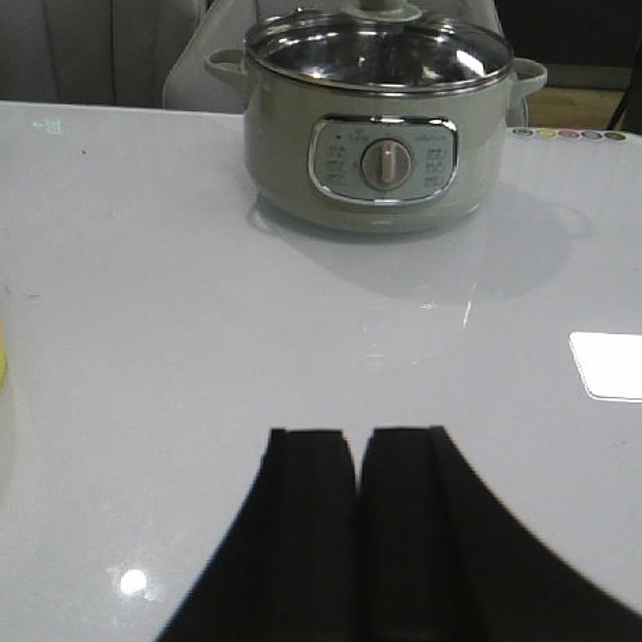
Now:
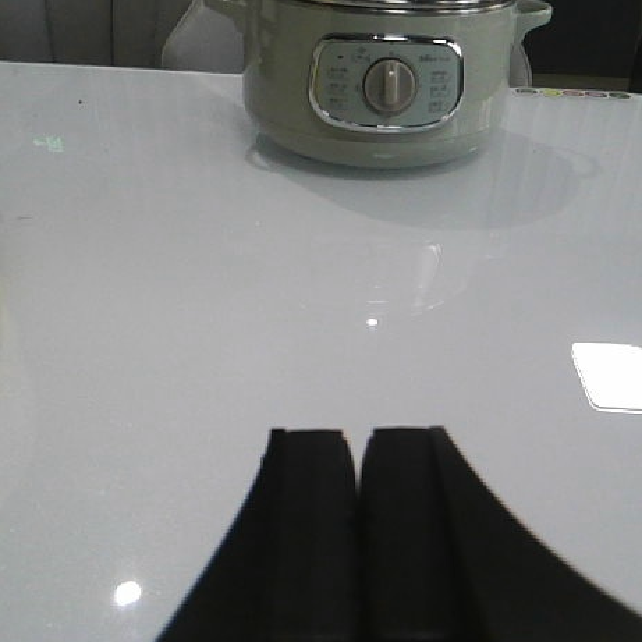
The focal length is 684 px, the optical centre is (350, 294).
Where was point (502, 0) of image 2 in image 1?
[498, 75]
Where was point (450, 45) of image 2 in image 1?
[445, 124]
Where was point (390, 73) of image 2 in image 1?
[387, 152]
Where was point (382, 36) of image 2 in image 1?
[379, 118]
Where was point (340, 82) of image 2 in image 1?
[338, 160]
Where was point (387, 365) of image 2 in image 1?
hidden
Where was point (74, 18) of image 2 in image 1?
[74, 30]
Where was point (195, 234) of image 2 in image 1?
[199, 313]
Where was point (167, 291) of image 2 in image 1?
[173, 382]
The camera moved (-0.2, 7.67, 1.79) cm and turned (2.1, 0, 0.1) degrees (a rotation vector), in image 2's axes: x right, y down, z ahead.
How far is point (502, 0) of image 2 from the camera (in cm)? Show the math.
In image 1: (498, 75)
Lens distortion: small
With the camera's turn undone = (498, 75) rotated by (-2.1, 0, -0.1) degrees = (496, 102)
Shift in y = 102 − 0 = 102 px
Pixels from centre = 102 − 294 = -192 px
Depth = (focal length × move down − pixels from centre × move ahead) / shift = (684 × 7.67 − (-192) × 1.79) / 102 = (5246.28 − (-343.68)) / 102 = 5589.96 / 102 = 54.8 cm
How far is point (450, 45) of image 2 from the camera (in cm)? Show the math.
In image 1: (445, 124)
Lens distortion: small
With the camera's turn undone = (445, 124) rotated by (-2.1, 0, -0.1) degrees = (444, 150)
Shift in y = 150 − 45 = 105 px
Pixels from centre = 150 − 294 = -144 px
Depth = (focal length × move down − pixels from centre × move ahead) / shift = (684 × 7.67 − (-144) × 1.79) / 105 = (5246.28 − (-257.76)) / 105 = 5504.04 / 105 = 52.4 cm
